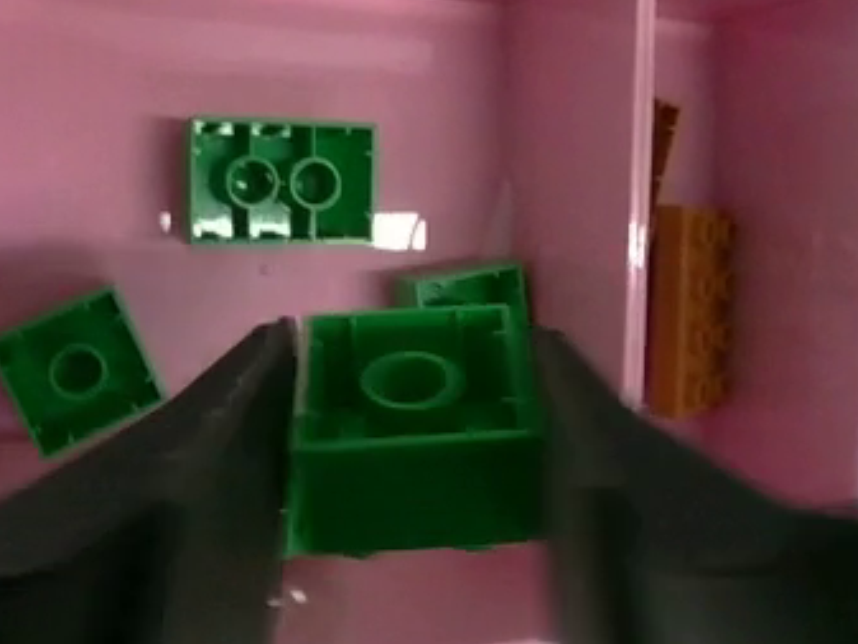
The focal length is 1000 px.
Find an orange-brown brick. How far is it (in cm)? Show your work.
Position in the image: (691, 273)
Opposite edges: (687, 416), (693, 208)
Size in pixels = √((693 - 687)² + (416 - 208)²) = 208 px
Real size ≈ 6.4 cm
Depth = focal length · real size / size in pixels = 1000 · 6.4 / 208 = 30.8 cm
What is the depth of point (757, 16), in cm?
30.6
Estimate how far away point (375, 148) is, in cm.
25.9
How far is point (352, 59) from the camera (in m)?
0.281
